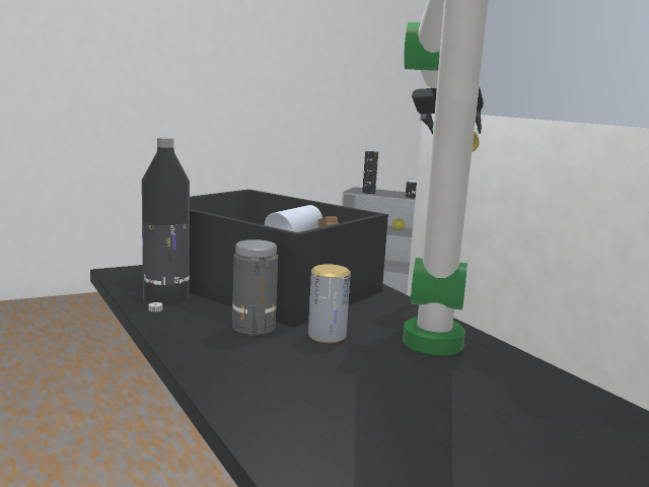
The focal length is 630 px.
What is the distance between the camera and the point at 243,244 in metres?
1.063

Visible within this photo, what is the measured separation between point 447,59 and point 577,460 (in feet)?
1.811

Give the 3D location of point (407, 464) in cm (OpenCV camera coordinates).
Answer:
(9.5, 25.4, 72.1)

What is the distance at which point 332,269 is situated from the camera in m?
1.056

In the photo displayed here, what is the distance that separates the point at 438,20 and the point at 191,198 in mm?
672

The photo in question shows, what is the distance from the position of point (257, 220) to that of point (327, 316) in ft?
1.785

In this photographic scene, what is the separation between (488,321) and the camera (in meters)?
1.621

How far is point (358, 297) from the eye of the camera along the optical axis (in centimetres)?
128.1

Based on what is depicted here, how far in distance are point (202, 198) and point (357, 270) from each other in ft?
1.326

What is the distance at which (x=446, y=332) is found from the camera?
1.040 meters

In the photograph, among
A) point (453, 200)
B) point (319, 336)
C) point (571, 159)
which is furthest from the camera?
point (571, 159)

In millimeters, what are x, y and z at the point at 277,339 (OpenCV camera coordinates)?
(-80, 162, 1064)

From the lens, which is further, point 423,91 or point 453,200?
point 423,91

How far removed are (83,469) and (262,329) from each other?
1530mm

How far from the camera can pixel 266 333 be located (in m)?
1.073

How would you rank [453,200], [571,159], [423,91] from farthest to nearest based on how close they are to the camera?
1. [571,159]
2. [423,91]
3. [453,200]

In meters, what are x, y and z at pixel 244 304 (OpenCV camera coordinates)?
(-0.133, 0.103, 1.053)

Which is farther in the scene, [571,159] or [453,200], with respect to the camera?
[571,159]

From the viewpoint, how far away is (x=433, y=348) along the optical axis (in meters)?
1.023

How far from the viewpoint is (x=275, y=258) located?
105.7cm

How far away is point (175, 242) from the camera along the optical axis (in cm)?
118.0

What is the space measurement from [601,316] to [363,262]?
0.528 m
